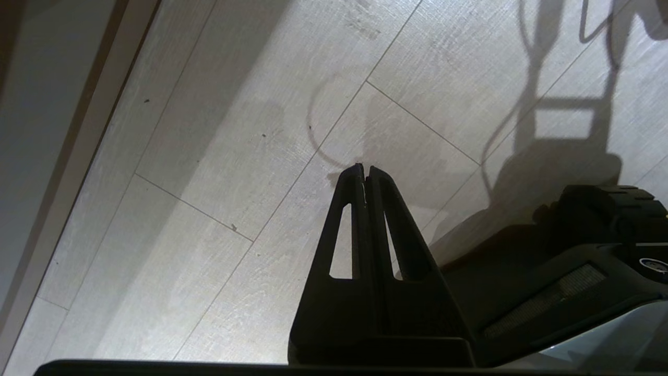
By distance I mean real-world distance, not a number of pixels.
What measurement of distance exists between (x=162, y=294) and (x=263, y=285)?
175 millimetres

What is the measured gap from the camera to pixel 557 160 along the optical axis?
46.1 centimetres

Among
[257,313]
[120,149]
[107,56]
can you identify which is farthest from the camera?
[257,313]

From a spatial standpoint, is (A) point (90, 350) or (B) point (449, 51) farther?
(A) point (90, 350)

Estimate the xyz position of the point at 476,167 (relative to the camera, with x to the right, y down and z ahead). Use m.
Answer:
(0.195, -0.034, 0.468)

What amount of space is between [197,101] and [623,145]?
0.569m

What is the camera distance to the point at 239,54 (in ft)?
1.359

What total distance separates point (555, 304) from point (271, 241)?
0.368m

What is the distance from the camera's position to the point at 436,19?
1.298 ft

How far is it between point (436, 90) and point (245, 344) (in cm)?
52.4

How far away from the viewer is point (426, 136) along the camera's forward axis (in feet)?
1.483

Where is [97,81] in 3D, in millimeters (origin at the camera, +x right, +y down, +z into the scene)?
(-267, -124, 377)

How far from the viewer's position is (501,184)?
477 mm

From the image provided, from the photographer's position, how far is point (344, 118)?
0.444 meters

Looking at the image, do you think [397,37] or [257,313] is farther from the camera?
[257,313]

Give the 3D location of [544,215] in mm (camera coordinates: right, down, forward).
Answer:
(306, 34, 494)

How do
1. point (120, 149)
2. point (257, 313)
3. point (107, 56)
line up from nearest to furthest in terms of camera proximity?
point (107, 56), point (120, 149), point (257, 313)

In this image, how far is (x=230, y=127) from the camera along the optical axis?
45.1cm

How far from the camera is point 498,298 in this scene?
13.51 inches

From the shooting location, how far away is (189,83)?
42.9 cm

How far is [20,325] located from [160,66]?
1.779 ft

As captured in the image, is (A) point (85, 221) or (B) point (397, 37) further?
(A) point (85, 221)

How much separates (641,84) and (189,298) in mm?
718
